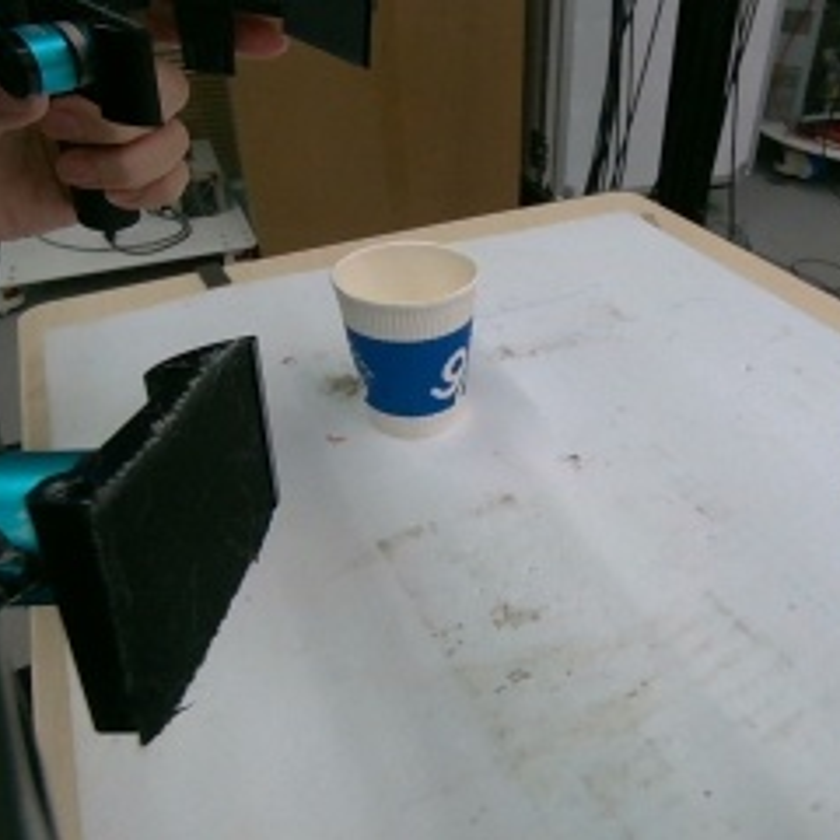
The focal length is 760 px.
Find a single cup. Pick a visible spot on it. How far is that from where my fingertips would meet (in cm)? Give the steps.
Where the fingertips would meet: at (567, 463), depth ≈ 11.2 cm
Single cup: at (407, 337), depth ≈ 39.5 cm
Ahead = object depth - fingertip depth = 39.5 - 11.2 = 28.3 cm
Right of the fingertips ≈ -6.0 cm
Down from the fingertips ≈ -4.9 cm
Distance = sqrt(ahead^2 + right^2 + down^2) = sqrt(28.3^2 + (-6.0)^2 + (-4.9)^2) = 29.3 cm
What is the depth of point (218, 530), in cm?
8.4
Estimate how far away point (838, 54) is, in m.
3.143
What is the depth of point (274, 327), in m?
0.542
